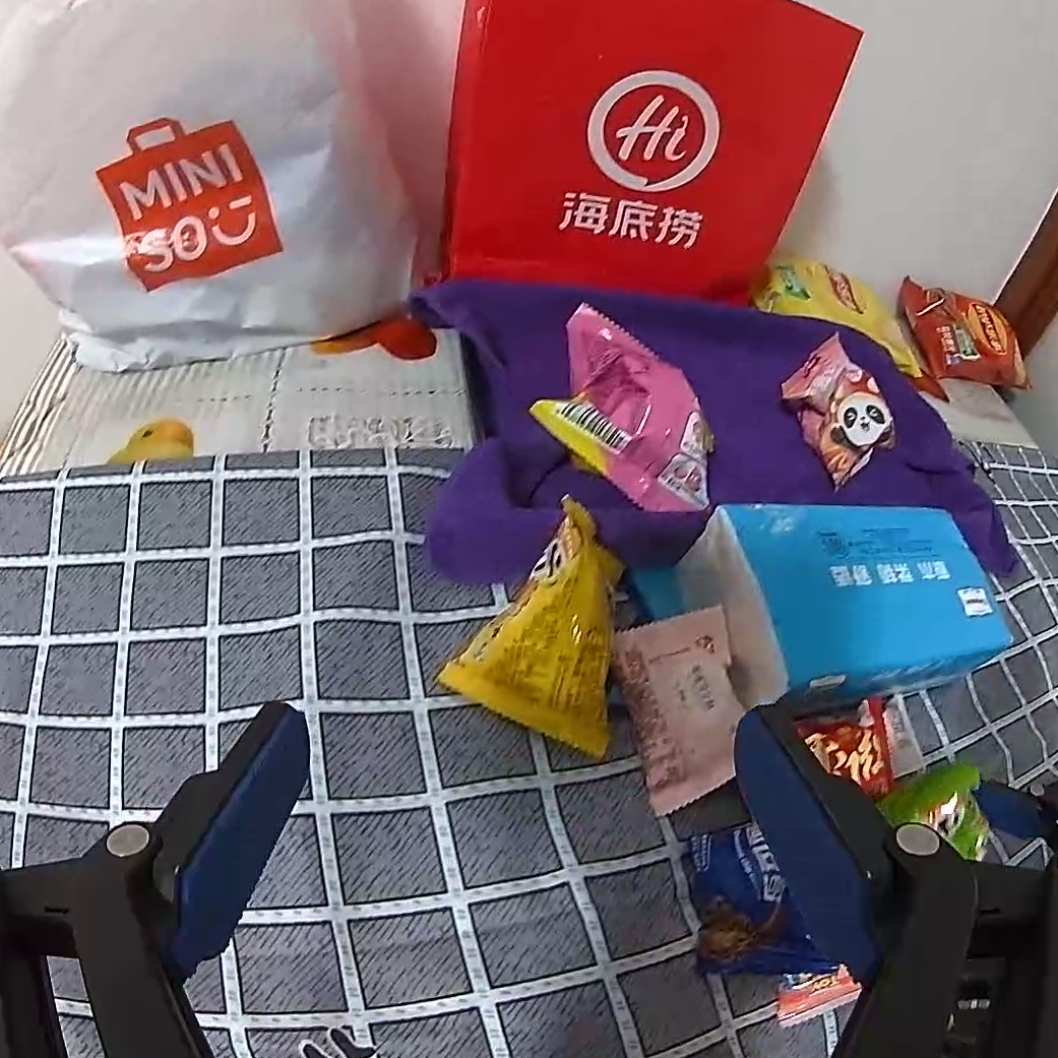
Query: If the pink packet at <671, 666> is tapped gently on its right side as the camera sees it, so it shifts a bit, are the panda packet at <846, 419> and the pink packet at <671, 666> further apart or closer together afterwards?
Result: Further apart
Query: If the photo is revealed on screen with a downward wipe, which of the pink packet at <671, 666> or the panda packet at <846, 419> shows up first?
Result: The panda packet
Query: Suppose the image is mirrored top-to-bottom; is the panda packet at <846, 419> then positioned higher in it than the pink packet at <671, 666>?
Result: No
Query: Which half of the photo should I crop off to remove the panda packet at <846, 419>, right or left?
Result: Right
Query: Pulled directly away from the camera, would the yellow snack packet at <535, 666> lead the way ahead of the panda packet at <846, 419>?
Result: No
